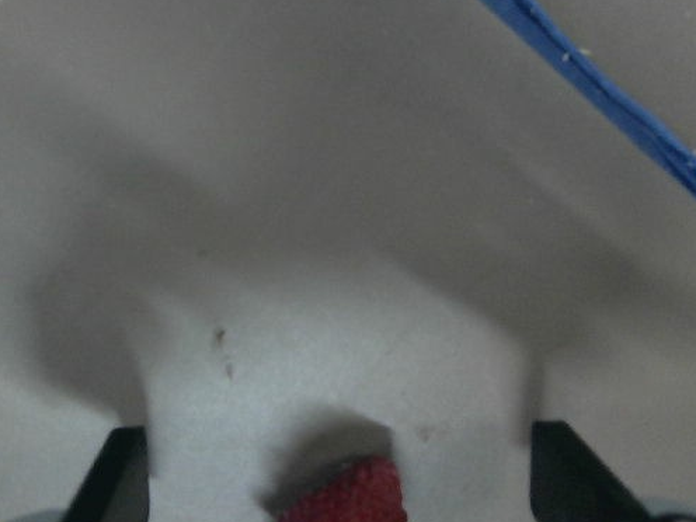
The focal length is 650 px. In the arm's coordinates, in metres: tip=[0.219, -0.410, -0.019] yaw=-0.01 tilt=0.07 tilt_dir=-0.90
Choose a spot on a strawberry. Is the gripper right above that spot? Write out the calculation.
Strawberry: at (357, 507)
Where the gripper would land: (335, 441)
Offset right in the picture ~ 0.002 m
Offset up in the picture ~ 0.000 m
Picture right, in the arm's axes = (cos(yaw), sin(yaw)) = (cos(-0.01), sin(-0.01)) = (1.000, -0.010)
Picture up, in the arm's axes = (-sin(yaw), cos(yaw)) = (0.010, 1.000)
Move = offset right * picture right + offset up * picture up = 0.002 * (1.000, -0.010) + 0.000 * (0.010, 1.000) = (0.002, 0.000) m
Goal = tip + move = (0.219, -0.410) + (0.002, 0.000) = (0.221, -0.410) m
Length of the move = sqrt(0.002**2 + 0.000**2) = 0.002 m
Lined up (within 0.02 m)? 0.002 < 0.02, so yes
